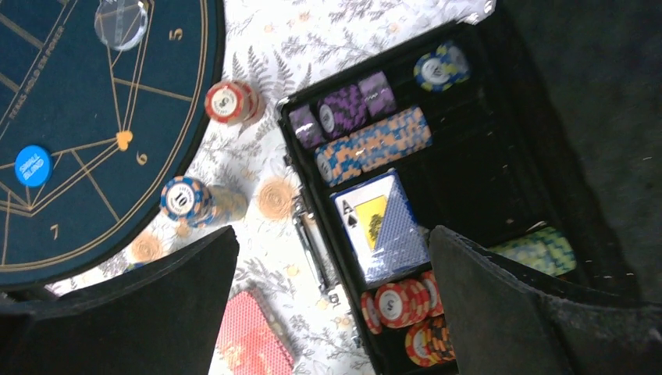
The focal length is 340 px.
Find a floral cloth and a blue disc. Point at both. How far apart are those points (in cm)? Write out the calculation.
Floral cloth: pixel (297, 39), depth ≈ 36.5 cm
Blue disc: pixel (33, 167), depth ≈ 41.1 cm
Difference in the image plane ≈ 35.8 cm
Depth difference = 41.1 - 36.5 = 4.6 cm
Total distance = sqrt(difference in the image plane^2 + depth difference^2) = sqrt(35.8^2 + 4.6^2) = 36.1 cm
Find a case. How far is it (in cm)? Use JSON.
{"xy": [488, 181], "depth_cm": 31.9}
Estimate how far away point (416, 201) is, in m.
0.323
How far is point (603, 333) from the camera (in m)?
0.052
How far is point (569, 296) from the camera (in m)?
0.071
